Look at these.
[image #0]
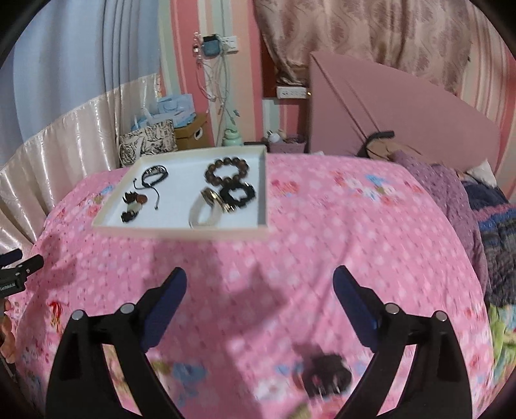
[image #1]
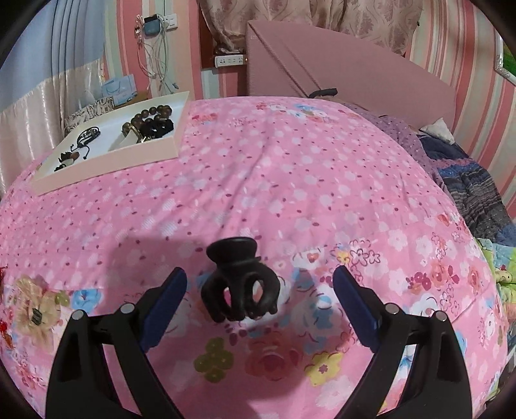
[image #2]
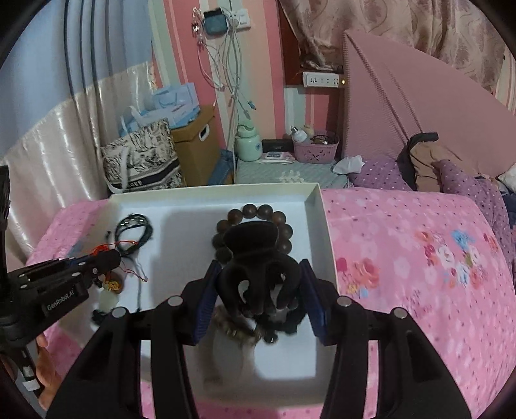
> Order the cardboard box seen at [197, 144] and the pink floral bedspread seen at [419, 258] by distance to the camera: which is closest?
pink floral bedspread
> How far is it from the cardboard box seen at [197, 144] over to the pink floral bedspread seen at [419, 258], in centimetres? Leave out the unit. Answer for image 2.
72
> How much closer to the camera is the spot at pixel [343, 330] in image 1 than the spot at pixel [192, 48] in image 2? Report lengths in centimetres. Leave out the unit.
46
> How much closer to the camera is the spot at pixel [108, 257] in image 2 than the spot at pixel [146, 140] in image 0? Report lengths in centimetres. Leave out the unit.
50
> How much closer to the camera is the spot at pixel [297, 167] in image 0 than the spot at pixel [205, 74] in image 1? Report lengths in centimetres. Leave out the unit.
42
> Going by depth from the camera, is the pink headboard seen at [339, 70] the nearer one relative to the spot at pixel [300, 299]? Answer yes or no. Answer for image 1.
no
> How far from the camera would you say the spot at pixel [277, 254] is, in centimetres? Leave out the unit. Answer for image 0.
27
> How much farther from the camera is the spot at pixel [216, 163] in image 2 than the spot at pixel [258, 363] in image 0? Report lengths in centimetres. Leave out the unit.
71
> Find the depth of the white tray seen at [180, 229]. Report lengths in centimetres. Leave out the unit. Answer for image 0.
27
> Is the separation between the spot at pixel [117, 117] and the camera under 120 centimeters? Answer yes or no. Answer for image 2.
yes
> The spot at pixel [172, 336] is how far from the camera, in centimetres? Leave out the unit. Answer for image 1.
11
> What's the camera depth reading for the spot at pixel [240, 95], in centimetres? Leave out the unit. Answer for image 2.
73
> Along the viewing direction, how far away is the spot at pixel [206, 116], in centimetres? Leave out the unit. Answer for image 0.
97
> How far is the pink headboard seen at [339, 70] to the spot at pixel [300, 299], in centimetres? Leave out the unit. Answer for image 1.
114
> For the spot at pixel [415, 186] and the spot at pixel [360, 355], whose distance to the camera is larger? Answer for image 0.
spot at pixel [415, 186]
